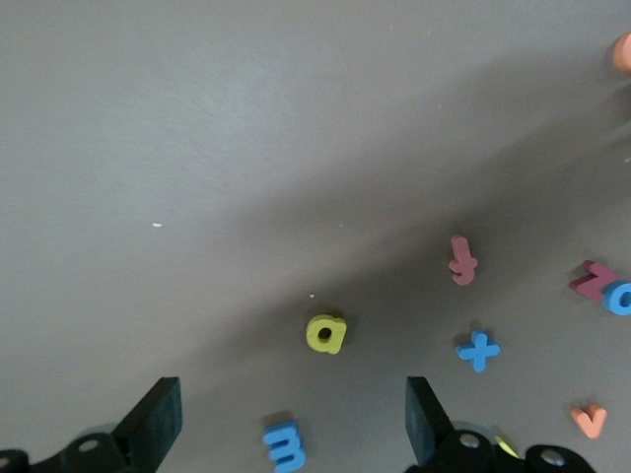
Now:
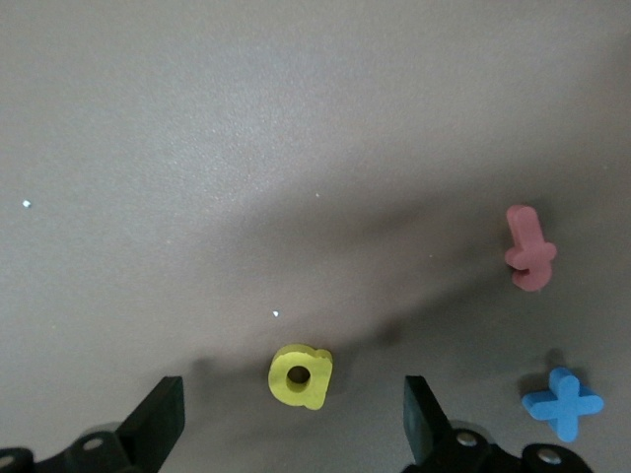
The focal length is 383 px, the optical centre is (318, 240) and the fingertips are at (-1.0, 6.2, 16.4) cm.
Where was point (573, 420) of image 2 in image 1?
[482, 359]
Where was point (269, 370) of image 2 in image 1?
[307, 330]
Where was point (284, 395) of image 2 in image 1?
[315, 345]
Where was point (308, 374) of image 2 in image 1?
[330, 332]
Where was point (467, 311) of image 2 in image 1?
[426, 296]
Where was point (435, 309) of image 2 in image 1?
[407, 294]
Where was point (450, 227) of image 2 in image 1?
[417, 245]
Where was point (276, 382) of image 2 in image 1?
[311, 338]
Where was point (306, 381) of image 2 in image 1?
[329, 336]
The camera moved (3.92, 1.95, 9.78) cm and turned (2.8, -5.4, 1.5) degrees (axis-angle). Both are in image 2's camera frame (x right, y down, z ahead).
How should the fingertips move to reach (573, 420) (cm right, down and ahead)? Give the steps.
Same point in image 1: (482, 359)
Lens distortion: small
With the camera's turn undone = (482, 359) rotated by (-2.8, 5.4, -1.5) degrees = (534, 381)
Parallax in x = 534 - 573 = -39 px
Pixels from centre = 534 - 318 = 216 px
Depth = (focal length × move right - pixels from centre × move ahead) / parallax = (383 × 3.92 - 216 × 9.78) / (-39) = (1501.36 - 2112.48) / (-39) = -611.12 / (-39) = 15.7 cm
Right of the camera = (x - centre x) × depth / focal length = (573 - 318) × 15.7 / 383 = 10.5 cm
Down from the camera = (y - centre y) × depth / focal length = (420 - 240) × 15.7 / 383 = 7.4 cm
From the fingertips = (right, down, depth) - fingertips = (10.5, 7.4, 15.7) - (-1.0, 6.2, 16.4) = (11.5, 1.2, -0.7) cm
Between the fingers? no
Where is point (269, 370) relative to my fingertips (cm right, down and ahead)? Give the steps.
Same point in image 1: (307, 330)
Lens distortion: small
With the camera's turn undone = (307, 330) rotated by (-2.8, 5.4, -1.5) degrees = (346, 350)
Parallax in x = 346 - 269 = 77 px
Pixels from centre = 346 - 318 = 28 px
Depth = (focal length × move right - pixels from centre × move ahead) / parallax = (383 × 3.92 - 28 × 9.78) / 77 = (1501.36 - 273.84) / 77 = 1227.52 / 77 = 15.9 cm
Right of the camera = (x - centre x) × depth / focal length = (269 - 318) × 15.9 / 383 = -2.0 cm
Down from the camera = (y - centre y) × depth / focal length = (370 - 240) × 15.9 / 383 = 5.4 cm
From the fingertips = (right, down, depth) - fingertips = (-2.0, 5.4, 15.9) - (-1.0, 6.2, 16.4) = (-1.0, -0.8, -0.5) cm
Between the fingers? yes
